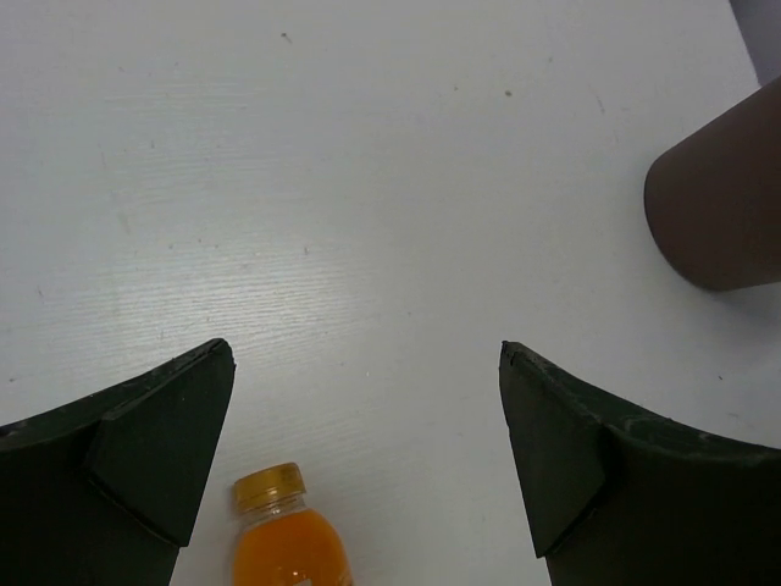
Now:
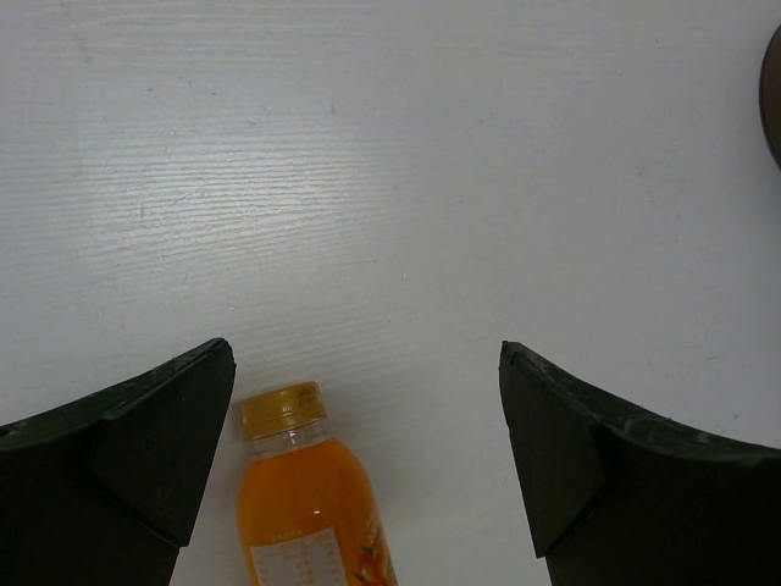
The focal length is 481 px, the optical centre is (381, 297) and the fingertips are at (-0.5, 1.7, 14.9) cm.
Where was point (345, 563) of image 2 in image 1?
out of view
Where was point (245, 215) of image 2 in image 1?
[240, 334]
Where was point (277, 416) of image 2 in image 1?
[264, 491]
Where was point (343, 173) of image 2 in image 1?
[314, 298]
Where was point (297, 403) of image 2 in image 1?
[280, 479]
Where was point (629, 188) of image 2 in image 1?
[548, 293]
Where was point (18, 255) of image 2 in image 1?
[69, 374]
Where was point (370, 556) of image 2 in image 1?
out of view
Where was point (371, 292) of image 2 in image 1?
[340, 389]
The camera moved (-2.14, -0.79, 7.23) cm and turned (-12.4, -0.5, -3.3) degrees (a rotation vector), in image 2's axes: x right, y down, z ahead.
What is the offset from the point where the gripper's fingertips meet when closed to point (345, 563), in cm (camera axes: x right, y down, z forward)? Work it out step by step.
Same point in image 1: out of view, so can't triangulate
Estimated depth ≈ 19.3 cm
Right of the camera = (x - centre x) * depth / focal length = (345 - 381) * 19.3 / 481 = -1.4 cm
Down from the camera = (y - centre y) * depth / focal length = (563 - 297) * 19.3 / 481 = 10.7 cm
From the fingertips = (right, down, depth) - fingertips = (-1.4, 10.7, 19.3) - (-0.5, 1.7, 14.9) = (-0.9, 9.0, 4.4) cm
Would closing now pinch that exact spot? no
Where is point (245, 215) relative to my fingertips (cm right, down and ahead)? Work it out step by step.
Same point in image 1: (240, 334)
Lens distortion: small
Without the rotation = (240, 334) rotated by (12.4, 0.5, 3.3) degrees = (244, 221)
Shift in y = 221 - 215 = 6 px, too small to triangulate
Estimated depth ≈ 24.4 cm
Right of the camera = (x - centre x) * depth / focal length = (245 - 381) * 24.4 / 481 = -6.9 cm
Down from the camera = (y - centre y) * depth / focal length = (215 - 297) * 24.4 / 481 = -4.2 cm
From the fingertips = (right, down, depth) - fingertips = (-6.9, -4.2, 24.4) - (-0.5, 1.7, 14.9) = (-6.4, -5.9, 9.5) cm
Would closing now pinch that exact spot? no
